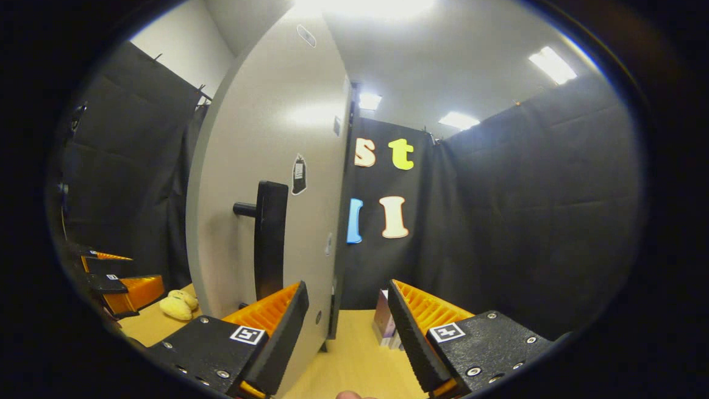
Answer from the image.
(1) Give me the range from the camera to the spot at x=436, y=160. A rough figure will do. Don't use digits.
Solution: One hundred thirty-one centimetres
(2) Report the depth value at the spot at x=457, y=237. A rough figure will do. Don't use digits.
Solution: Ninety-eight centimetres
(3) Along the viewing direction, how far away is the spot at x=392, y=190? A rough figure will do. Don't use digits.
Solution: One hundred twenty-three centimetres
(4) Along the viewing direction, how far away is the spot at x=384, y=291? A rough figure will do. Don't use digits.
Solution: Sixty centimetres
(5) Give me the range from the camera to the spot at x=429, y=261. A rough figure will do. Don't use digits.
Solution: One hundred eight centimetres
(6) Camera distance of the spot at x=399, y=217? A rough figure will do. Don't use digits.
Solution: One hundred nineteen centimetres
